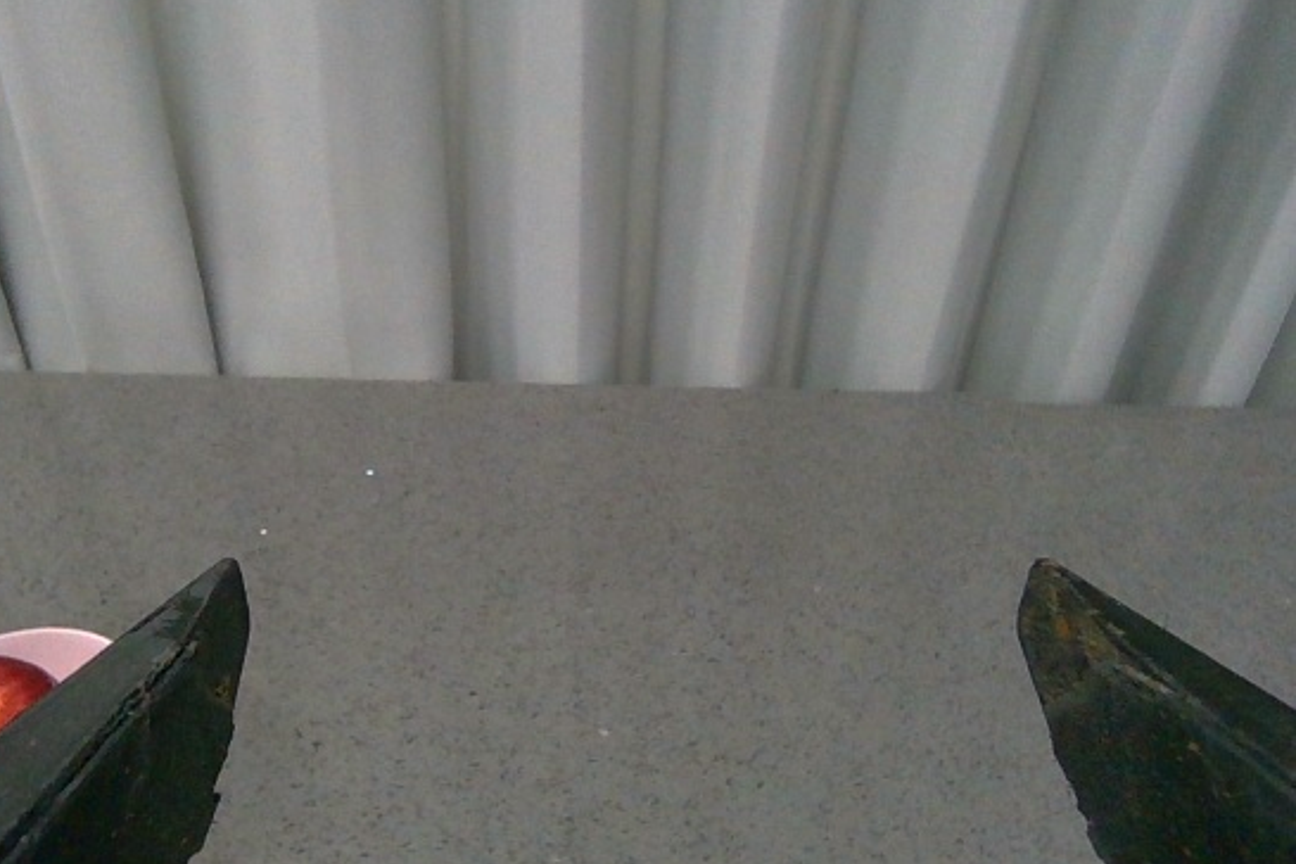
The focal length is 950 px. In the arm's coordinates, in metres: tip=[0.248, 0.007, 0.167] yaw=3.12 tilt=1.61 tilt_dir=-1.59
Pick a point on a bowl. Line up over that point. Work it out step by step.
Bowl: pixel (53, 646)
Spot straight below the gripper: below the image
Error right in the image ≈ -0.231 m
Error up in the image ≈ 0.237 m
Image right, in the arm's axes = (cos(yaw), sin(yaw)) = (cos(3.12), sin(3.12)) = (-1.000, 0.022)
Image up, in the arm's axes = (-sin(yaw), cos(yaw)) = (-0.022, -1.000)
Move = error right × image right + error up × image up = -0.231 × (-1.000, 0.022) + 0.237 × (-0.022, -1.000) = (0.226, -0.242) m
New position = tip + move = (0.248, 0.007) + (0.226, -0.242) = (0.474, -0.235) m
Length of the move = √(0.226² + (-0.242)²) = 0.331 m
Lined up to begin with (within 0.02 m)? 0.331 ≥ 0.02, so no
